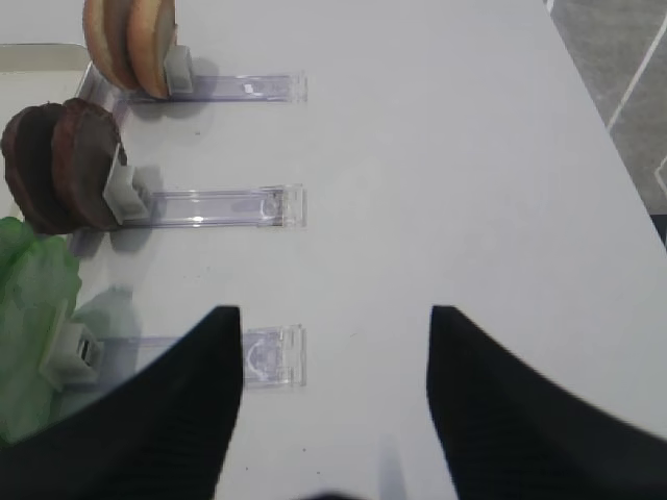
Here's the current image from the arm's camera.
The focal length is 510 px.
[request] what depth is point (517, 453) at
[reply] 73 mm
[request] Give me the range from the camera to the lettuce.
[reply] 243 mm
